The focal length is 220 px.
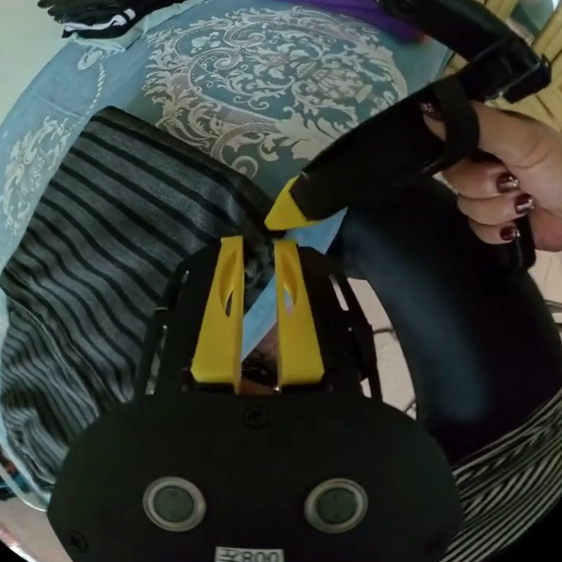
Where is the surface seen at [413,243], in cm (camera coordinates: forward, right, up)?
(22.3, 14.6, 3.6)

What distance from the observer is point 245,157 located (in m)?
0.258

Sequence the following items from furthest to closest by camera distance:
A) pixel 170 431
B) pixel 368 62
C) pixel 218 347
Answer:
1. pixel 368 62
2. pixel 218 347
3. pixel 170 431

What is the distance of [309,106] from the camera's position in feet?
0.831

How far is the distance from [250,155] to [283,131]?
57mm

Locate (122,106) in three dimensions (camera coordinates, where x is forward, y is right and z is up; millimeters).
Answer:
(252, -278, 303)

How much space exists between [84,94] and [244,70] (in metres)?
0.381

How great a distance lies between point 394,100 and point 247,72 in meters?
0.237

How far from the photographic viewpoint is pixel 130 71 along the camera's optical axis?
9.69 inches

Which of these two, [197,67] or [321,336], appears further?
[197,67]

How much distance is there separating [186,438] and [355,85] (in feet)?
1.358

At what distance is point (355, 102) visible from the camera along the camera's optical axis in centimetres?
25.1

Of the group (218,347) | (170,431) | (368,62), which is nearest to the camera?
(170,431)

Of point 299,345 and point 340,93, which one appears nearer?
point 299,345

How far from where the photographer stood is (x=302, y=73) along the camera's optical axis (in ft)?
0.819

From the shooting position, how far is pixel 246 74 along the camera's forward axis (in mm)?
251

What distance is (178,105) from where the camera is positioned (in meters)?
0.253

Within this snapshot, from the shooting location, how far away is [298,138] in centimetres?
25.6

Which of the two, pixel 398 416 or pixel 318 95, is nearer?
pixel 398 416

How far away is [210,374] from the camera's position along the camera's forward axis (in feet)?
0.213

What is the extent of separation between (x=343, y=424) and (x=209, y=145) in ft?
1.053

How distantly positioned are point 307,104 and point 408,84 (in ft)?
0.670

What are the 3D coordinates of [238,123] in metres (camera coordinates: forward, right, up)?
(0.256, -0.055, 0.215)
